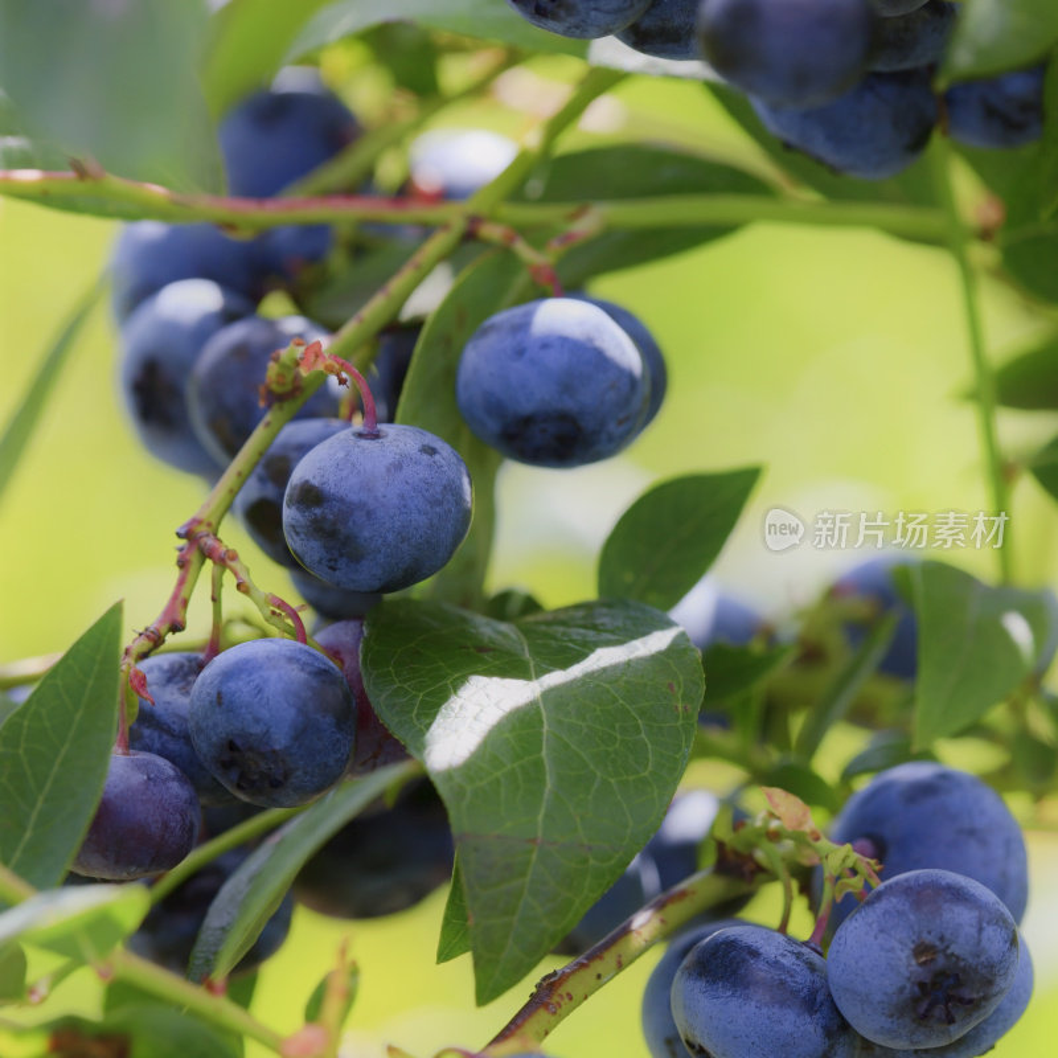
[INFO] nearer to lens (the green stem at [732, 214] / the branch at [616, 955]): the branch
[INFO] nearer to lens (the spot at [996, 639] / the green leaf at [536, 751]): the green leaf at [536, 751]
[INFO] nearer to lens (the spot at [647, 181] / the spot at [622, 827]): the spot at [622, 827]
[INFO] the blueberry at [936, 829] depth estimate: 186 millimetres
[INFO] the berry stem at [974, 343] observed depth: 213 millimetres
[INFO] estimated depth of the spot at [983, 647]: 197 millimetres
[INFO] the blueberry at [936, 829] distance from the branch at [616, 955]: 34 millimetres
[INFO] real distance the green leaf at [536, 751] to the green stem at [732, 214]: 70 millimetres
